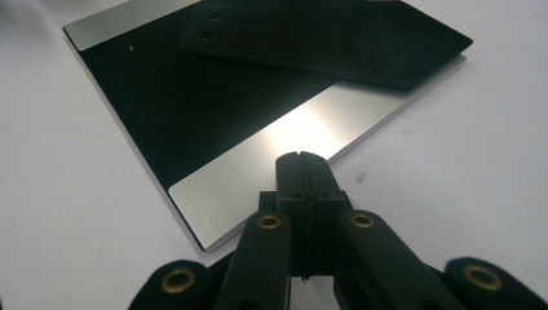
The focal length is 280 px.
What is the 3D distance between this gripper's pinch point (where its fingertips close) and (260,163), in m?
0.015

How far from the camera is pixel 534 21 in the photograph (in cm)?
17.0

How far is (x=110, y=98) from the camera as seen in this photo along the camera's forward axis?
13.7cm

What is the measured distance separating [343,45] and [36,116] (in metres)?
0.156

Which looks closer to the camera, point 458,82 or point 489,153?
point 489,153

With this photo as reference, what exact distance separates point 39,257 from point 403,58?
0.182 metres

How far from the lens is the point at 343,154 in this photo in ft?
0.406

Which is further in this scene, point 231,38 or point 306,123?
point 231,38

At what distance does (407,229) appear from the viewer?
10.7cm

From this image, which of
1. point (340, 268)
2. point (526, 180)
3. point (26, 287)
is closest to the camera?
point (340, 268)

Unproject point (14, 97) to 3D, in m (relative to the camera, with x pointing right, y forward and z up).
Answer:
(-0.129, 0.139, 0.029)

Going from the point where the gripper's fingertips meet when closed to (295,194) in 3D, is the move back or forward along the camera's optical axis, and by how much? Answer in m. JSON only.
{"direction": "back", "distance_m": 0.038}

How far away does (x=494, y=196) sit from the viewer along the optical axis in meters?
0.114

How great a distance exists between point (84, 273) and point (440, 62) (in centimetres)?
18.4

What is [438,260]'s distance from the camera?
0.102 metres

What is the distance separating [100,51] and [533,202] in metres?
0.218

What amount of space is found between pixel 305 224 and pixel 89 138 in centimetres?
11.0

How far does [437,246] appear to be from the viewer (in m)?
0.104

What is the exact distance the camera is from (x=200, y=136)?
10.9 centimetres

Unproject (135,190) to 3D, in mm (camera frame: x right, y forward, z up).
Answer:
(-57, 115, -15)

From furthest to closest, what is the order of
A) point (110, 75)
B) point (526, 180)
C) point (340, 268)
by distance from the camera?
point (110, 75), point (526, 180), point (340, 268)

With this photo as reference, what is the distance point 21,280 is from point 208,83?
0.336ft

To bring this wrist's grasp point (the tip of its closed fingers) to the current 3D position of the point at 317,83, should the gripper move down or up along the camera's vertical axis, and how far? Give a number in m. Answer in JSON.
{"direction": "up", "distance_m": 0.040}

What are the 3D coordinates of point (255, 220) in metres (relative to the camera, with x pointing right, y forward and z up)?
(-0.004, 0.069, -0.016)

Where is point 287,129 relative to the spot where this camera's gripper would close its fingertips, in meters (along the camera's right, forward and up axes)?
(-0.003, 0.000, 0.017)

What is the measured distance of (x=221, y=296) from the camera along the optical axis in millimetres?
47
